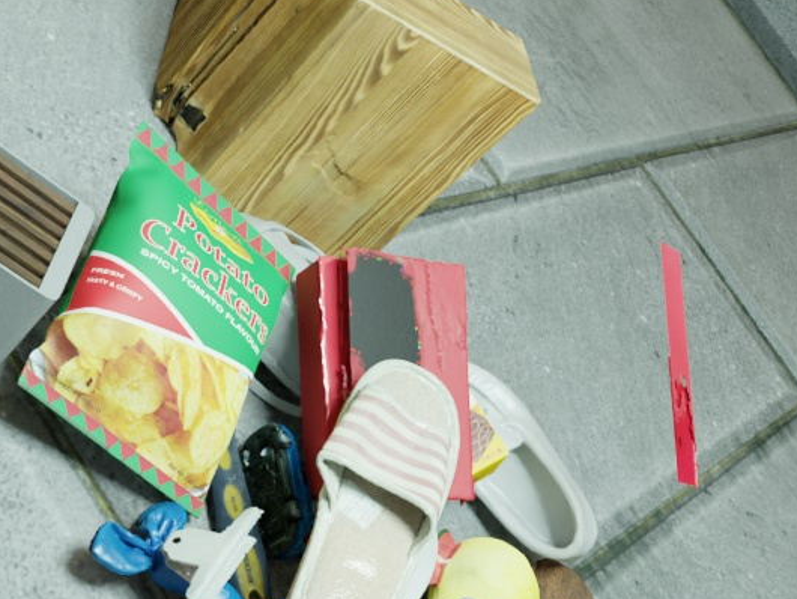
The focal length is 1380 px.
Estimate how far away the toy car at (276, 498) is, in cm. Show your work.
Edge pixels: (260, 426), (297, 560)
Physical size ≈ 11.7 cm
Size in pixels = sqrt((297 - 260)^2 + (560 - 426)^2) = 139 px
Distance = focal length * physical size / size in pixels = 1380 * 11.7 / 139 = 116.2 cm
